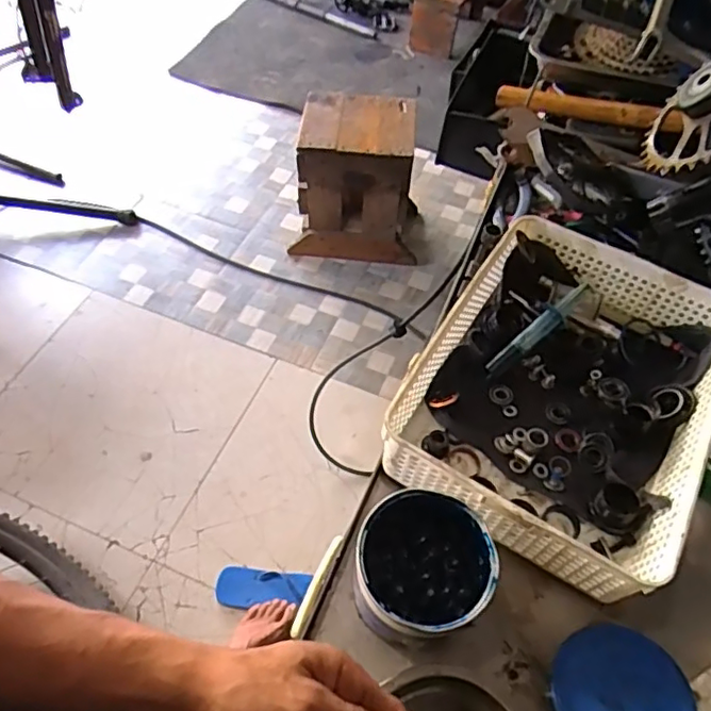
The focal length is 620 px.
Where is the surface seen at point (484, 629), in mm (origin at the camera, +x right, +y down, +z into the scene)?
(107, 226, 507)

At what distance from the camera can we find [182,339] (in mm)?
1718

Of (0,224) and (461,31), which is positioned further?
(461,31)

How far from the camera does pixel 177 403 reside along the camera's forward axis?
162.3 centimetres

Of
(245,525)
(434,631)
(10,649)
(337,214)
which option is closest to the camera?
(10,649)

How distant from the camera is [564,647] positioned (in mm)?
500

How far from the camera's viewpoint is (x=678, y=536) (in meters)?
0.470

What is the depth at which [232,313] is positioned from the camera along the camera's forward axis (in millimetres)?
1751

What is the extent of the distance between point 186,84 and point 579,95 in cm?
191.2

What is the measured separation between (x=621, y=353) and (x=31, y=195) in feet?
6.885

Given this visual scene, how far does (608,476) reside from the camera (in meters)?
0.572

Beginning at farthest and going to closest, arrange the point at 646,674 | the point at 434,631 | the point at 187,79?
the point at 187,79, the point at 646,674, the point at 434,631

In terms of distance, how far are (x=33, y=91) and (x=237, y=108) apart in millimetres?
748

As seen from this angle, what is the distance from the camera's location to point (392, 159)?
1.573 m

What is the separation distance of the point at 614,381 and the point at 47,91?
2431 millimetres

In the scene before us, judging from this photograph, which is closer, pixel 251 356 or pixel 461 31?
pixel 251 356

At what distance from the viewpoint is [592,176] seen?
2.337 ft

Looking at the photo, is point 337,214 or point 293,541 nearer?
point 293,541

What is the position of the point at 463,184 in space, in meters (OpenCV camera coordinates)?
(0.363, -0.573, 2.065)

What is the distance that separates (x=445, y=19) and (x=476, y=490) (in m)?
2.387

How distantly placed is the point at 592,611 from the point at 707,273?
0.403 m

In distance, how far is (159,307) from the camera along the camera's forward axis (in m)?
1.770

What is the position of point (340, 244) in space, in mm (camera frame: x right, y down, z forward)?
(-46, -334, 1846)
